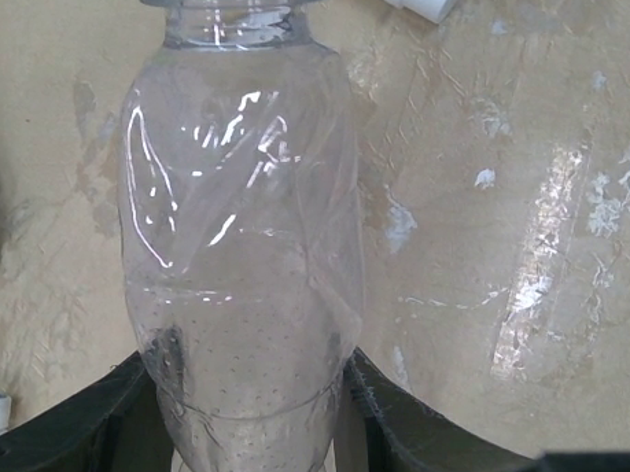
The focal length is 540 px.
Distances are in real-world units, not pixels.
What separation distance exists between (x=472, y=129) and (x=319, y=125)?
0.20 meters

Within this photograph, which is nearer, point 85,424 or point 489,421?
point 85,424

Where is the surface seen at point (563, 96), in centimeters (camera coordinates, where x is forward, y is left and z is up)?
(26.6, -11.9, 6.7)

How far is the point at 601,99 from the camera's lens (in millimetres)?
264

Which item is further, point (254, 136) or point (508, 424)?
point (508, 424)

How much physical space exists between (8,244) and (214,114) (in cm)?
26.1

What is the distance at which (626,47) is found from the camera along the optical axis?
266 millimetres

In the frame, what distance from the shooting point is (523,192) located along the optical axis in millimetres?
262

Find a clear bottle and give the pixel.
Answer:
[240,265]

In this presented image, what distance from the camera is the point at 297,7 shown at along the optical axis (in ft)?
0.29

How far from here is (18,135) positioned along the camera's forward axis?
301 millimetres

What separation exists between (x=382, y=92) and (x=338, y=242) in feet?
0.64

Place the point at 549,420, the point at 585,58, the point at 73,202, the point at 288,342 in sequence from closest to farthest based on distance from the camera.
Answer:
the point at 288,342, the point at 549,420, the point at 585,58, the point at 73,202

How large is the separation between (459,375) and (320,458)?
0.533 ft

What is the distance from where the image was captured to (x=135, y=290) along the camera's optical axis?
9.1 centimetres

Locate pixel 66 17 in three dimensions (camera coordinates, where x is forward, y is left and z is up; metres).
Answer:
(0.307, 0.146, 0.128)

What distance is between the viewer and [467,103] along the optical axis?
271 millimetres

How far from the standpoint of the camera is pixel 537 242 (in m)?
0.26
